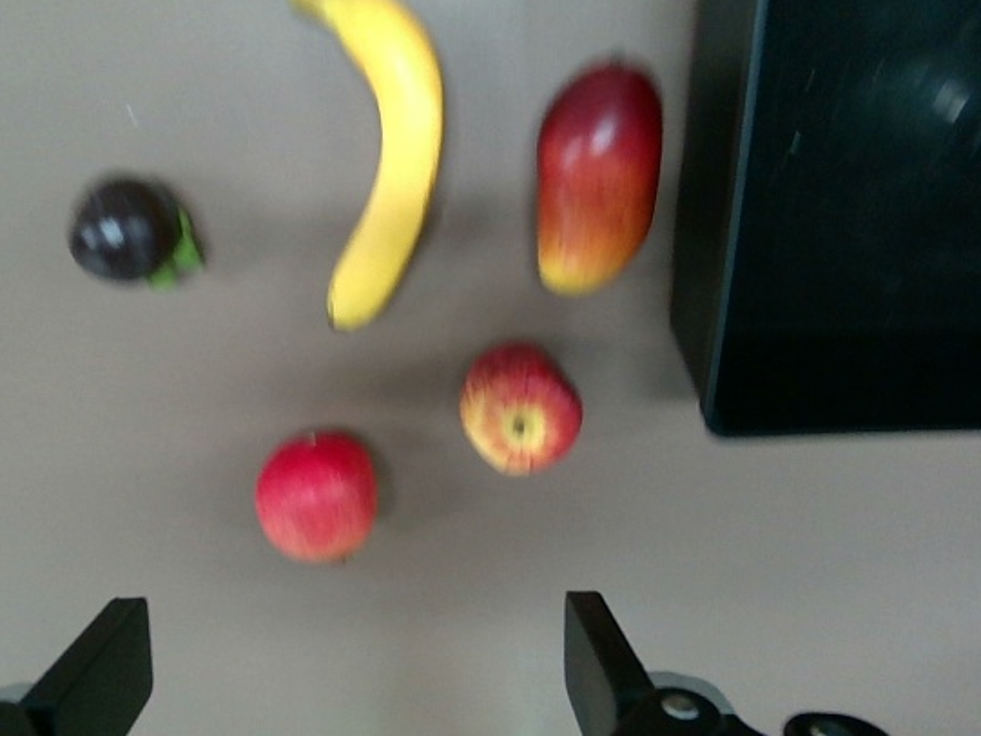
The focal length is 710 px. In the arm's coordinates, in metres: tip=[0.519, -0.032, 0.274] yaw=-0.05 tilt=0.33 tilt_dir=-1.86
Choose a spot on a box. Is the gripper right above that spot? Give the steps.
Box: pixel (729, 193)
Spot straight below the gripper: (425, 263)
Gap right in the picture ~ 0.136 m
Gap up in the picture ~ 0.062 m
Picture right, in the arm's axes = (cos(yaw), sin(yaw)) = (cos(-0.05), sin(-0.05)) = (0.999, -0.050)
Picture up, in the arm's axes = (-sin(yaw), cos(yaw)) = (0.050, 0.999)
Move = gap right * picture right + gap up * picture up = 0.136 * (0.999, -0.050) + 0.062 * (0.050, 0.999) = (0.139, 0.055) m
New position = tip + move = (0.519, -0.032) + (0.139, 0.055) = (0.658, 0.023) m
Length of the move = sqrt(0.139**2 + 0.055**2) = 0.149 m
Lined up (within 0.02 m)? 0.149 >= 0.02, so no
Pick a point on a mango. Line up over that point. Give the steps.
Mango: pixel (597, 178)
Spot straight below the gripper: (425, 263)
Gap right in the picture ~ 0.088 m
Gap up in the picture ~ 0.059 m
Picture right, in the arm's axes = (cos(yaw), sin(yaw)) = (cos(-0.05), sin(-0.05)) = (0.999, -0.050)
Picture up, in the arm's axes = (-sin(yaw), cos(yaw)) = (0.050, 0.999)
Move = gap right * picture right + gap up * picture up = 0.088 * (0.999, -0.050) + 0.059 * (0.050, 0.999) = (0.091, 0.055) m
New position = tip + move = (0.519, -0.032) + (0.091, 0.055) = (0.610, 0.023) m
Length of the move = sqrt(0.091**2 + 0.055**2) = 0.106 m
Lined up before the move (within 0.02 m)? 0.106 >= 0.02, so no
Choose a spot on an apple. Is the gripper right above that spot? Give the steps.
Apple: pixel (519, 410)
Spot straight below the gripper: (425, 263)
Gap right in the picture ~ 0.055 m
Gap up in the picture ~ -0.066 m
Picture right, in the arm's axes = (cos(yaw), sin(yaw)) = (cos(-0.05), sin(-0.05)) = (0.999, -0.050)
Picture up, in the arm's axes = (-sin(yaw), cos(yaw)) = (0.050, 0.999)
Move = gap right * picture right + gap up * picture up = 0.055 * (0.999, -0.050) + (-0.066) * (0.050, 0.999) = (0.052, -0.069) m
New position = tip + move = (0.519, -0.032) + (0.052, -0.069) = (0.571, -0.101) m
Length of the move = sqrt(0.052**2 + (-0.069)**2) = 0.086 m
Lined up (within 0.02 m)? 0.086 >= 0.02, so no
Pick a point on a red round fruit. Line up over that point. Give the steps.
Red round fruit: pixel (318, 495)
Spot straight below the gripper: (425, 263)
Gap right in the picture ~ -0.061 m
Gap up in the picture ~ -0.125 m
Picture right, in the arm's axes = (cos(yaw), sin(yaw)) = (cos(-0.05), sin(-0.05)) = (0.999, -0.050)
Picture up, in the arm's axes = (-sin(yaw), cos(yaw)) = (0.050, 0.999)
Move = gap right * picture right + gap up * picture up = -0.061 * (0.999, -0.050) + (-0.125) * (0.050, 0.999) = (-0.067, -0.122) m
New position = tip + move = (0.519, -0.032) + (-0.067, -0.122) = (0.452, -0.154) m
Length of the move = sqrt((-0.067)**2 + (-0.122)**2) = 0.139 m
Lined up before the move (within 0.02 m)? 0.139 >= 0.02, so no
